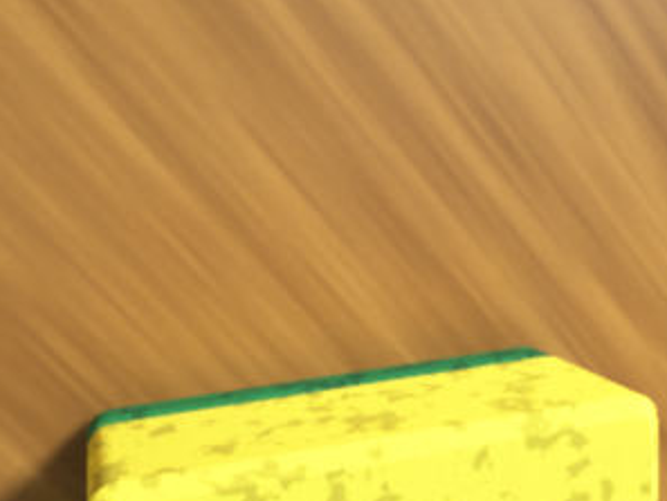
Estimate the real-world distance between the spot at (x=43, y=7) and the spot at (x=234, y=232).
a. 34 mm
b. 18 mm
a

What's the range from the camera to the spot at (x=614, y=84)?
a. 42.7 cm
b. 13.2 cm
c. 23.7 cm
b

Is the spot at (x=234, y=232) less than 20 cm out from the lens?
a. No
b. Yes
b

